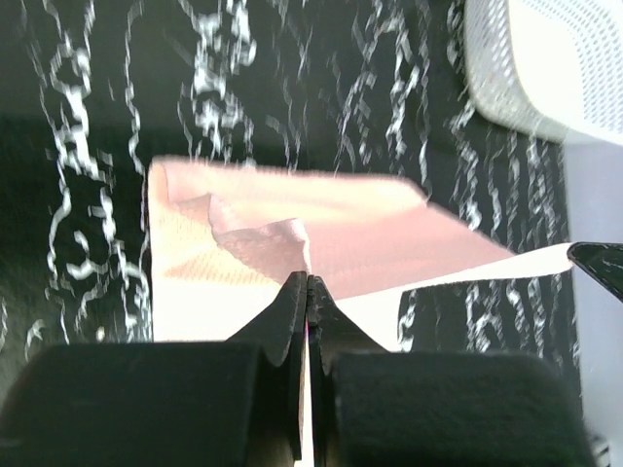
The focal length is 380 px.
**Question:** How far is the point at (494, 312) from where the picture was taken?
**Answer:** 51.3 centimetres

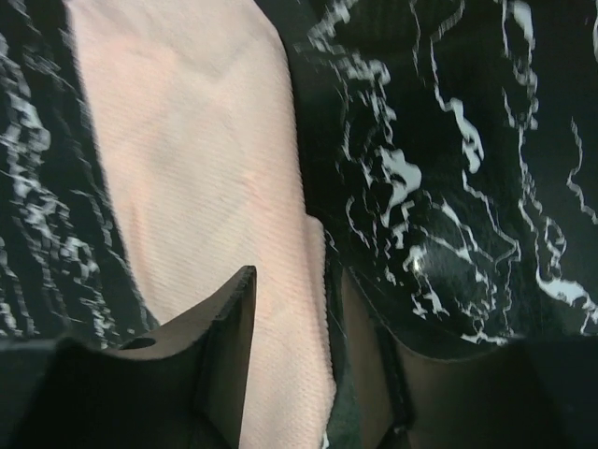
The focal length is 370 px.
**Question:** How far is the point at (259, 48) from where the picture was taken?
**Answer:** 29.3 centimetres

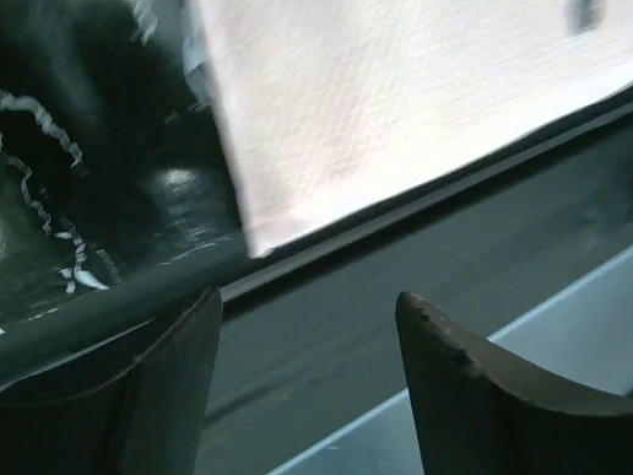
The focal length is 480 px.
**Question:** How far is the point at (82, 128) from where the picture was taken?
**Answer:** 14.1 centimetres

